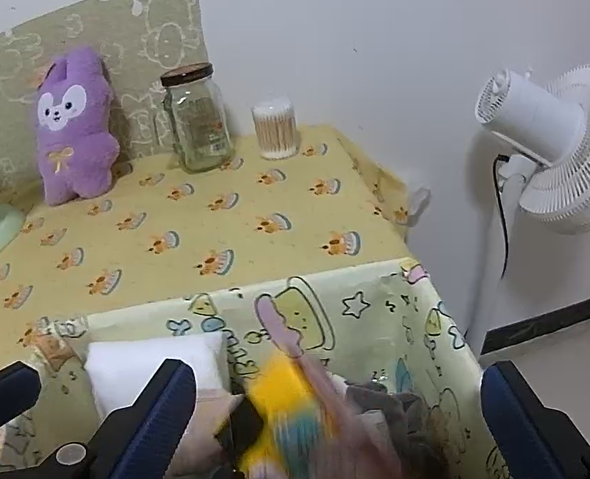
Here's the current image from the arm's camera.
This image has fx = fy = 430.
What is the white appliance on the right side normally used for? It is a fan, used to blow air and keep people cool.
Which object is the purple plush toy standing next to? The purple plush toy is next to the clear jar with the dark lid.
Which is the far one, the yellow cartoon-print fabric bin near (341, 319) or point (321, 101)? Point (321, 101).
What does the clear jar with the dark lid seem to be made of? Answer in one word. Glass
